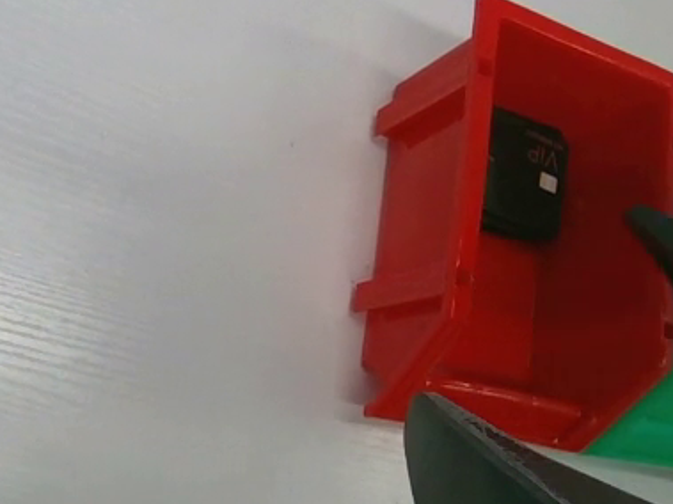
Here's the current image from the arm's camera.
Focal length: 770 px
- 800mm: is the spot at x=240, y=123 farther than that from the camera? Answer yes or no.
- no
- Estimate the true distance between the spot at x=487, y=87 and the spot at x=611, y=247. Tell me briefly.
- Roughly 114mm in a straight line.
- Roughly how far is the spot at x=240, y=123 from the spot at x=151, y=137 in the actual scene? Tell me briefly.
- About 44mm.
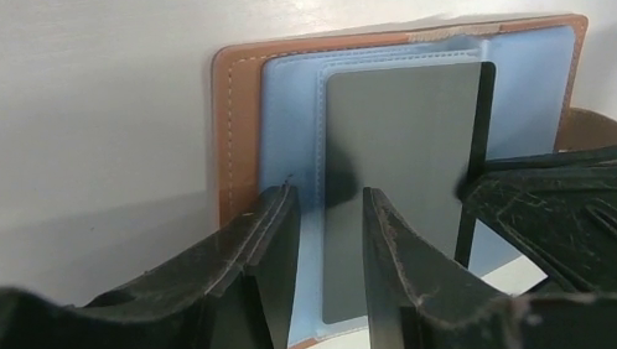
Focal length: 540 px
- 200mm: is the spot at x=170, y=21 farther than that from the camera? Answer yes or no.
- no
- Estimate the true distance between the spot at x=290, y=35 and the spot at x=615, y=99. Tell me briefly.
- Roughly 195mm in a straight line.
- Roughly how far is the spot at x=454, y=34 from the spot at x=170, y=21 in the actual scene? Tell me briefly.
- About 91mm.
